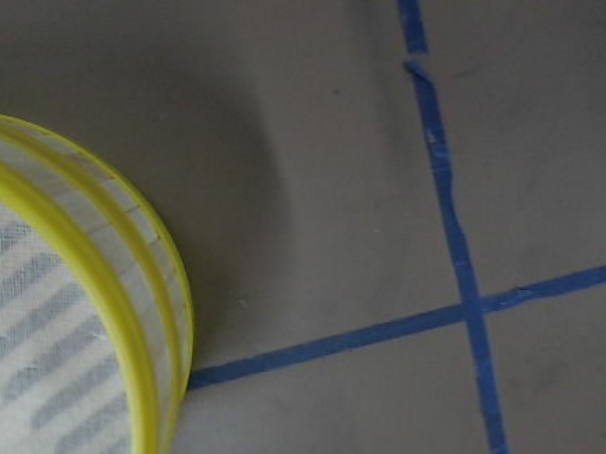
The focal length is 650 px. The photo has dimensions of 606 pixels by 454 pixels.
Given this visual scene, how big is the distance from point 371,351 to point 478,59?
0.157 m

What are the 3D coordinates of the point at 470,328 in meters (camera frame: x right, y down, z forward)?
(0.089, 0.054, 0.339)

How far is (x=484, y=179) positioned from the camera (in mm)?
327

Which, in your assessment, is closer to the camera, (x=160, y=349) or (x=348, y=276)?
(x=160, y=349)

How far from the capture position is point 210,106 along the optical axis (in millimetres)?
319

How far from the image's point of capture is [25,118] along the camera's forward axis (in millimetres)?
316

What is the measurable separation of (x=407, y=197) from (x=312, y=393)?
116mm

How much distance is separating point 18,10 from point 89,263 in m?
0.160

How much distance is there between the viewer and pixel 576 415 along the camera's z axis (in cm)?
34.8

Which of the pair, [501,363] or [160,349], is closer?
[160,349]

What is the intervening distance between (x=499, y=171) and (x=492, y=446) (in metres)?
0.152

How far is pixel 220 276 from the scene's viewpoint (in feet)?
1.088

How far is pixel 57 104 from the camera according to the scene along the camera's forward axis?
31.5cm

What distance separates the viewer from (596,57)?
320 mm

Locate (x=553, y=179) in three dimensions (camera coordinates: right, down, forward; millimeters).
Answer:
(127, -24, 328)

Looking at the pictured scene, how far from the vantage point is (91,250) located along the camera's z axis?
0.217 m

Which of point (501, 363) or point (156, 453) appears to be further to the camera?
point (501, 363)

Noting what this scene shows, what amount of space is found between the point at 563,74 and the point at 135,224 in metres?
0.217

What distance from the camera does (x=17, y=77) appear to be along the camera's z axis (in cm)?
31.3

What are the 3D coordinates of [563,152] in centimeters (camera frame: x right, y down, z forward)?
(13.0, -3.7, 32.6)

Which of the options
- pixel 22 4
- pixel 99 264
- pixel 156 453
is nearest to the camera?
pixel 99 264

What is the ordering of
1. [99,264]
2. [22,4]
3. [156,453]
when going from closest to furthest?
1. [99,264]
2. [156,453]
3. [22,4]

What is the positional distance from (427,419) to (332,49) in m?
0.201
